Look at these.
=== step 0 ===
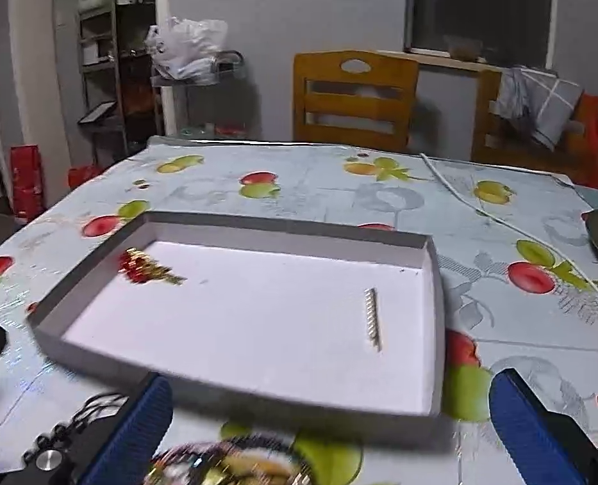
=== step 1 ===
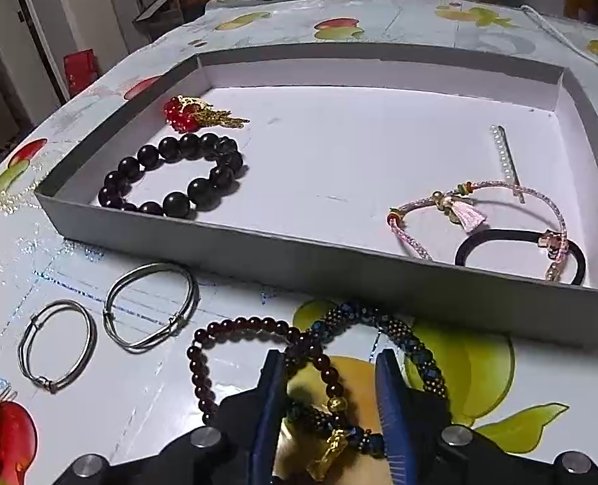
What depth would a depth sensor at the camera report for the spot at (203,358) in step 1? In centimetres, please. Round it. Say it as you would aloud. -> Fifteen centimetres.
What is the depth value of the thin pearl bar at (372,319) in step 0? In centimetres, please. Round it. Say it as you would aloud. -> Thirty centimetres.
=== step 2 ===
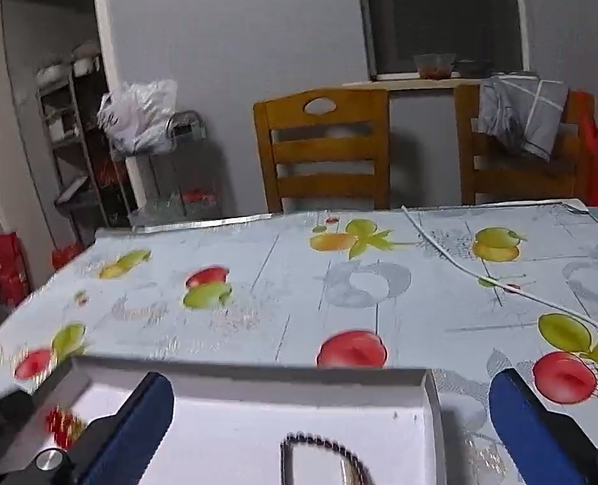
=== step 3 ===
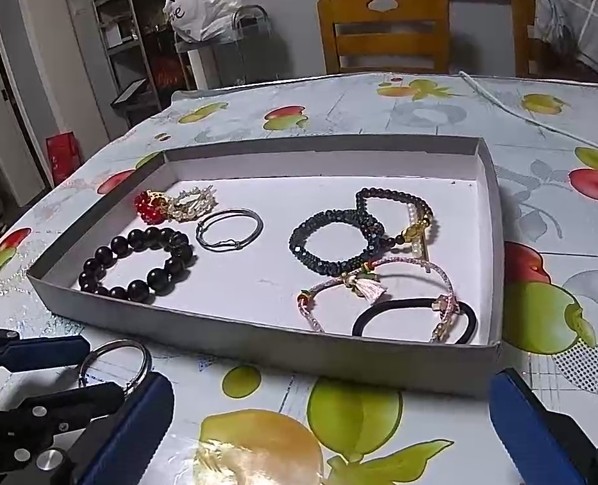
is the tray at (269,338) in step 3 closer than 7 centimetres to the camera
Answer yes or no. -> No.
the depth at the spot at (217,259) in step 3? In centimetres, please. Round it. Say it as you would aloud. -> Twenty-six centimetres.
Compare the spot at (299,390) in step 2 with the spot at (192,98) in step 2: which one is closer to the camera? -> The spot at (299,390) in step 2.
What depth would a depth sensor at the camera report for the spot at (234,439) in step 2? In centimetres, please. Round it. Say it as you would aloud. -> Twenty-three centimetres.
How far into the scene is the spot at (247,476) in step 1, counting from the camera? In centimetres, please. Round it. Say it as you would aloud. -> Seven centimetres.
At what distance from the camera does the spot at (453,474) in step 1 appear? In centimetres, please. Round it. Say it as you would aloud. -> Seven centimetres.
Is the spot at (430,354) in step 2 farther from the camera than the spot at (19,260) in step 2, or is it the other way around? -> The spot at (19,260) in step 2.
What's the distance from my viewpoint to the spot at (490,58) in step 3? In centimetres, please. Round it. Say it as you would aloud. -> One hundred eight centimetres.
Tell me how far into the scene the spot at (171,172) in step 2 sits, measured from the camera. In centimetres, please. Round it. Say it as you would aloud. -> One hundred forty-four centimetres.
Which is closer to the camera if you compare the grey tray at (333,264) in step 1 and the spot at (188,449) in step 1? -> The spot at (188,449) in step 1.
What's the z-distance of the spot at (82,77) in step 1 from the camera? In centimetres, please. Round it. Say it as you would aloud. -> One hundred eighty-seven centimetres.
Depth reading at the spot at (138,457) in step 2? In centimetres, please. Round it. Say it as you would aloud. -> Eight centimetres.
